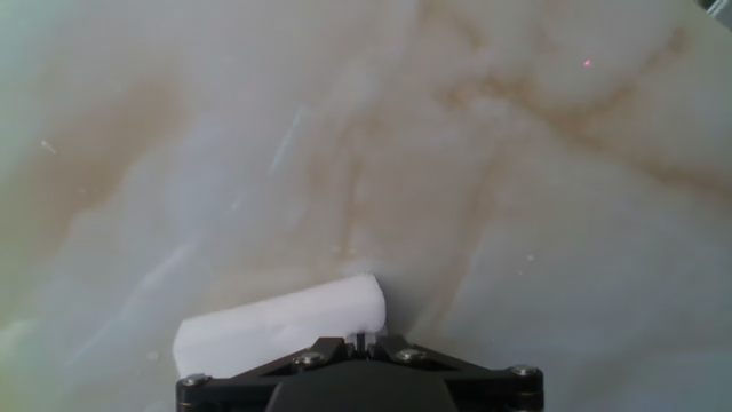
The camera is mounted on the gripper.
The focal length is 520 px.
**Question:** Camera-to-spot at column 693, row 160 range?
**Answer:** About 0.253 m.

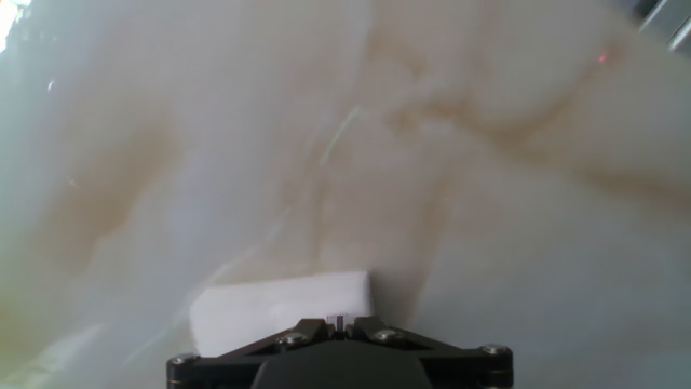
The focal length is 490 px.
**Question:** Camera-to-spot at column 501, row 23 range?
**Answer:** About 0.245 m.

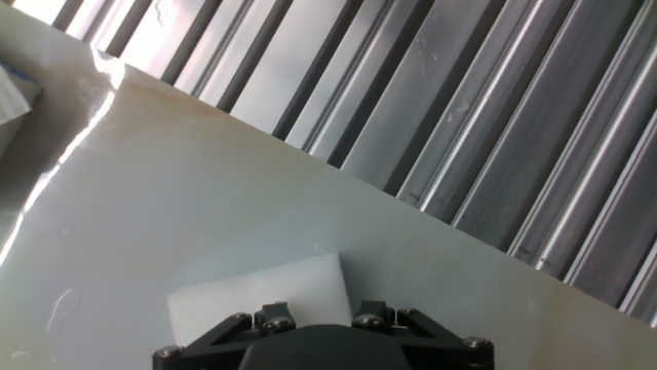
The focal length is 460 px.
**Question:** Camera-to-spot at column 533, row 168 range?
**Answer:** About 0.295 m.

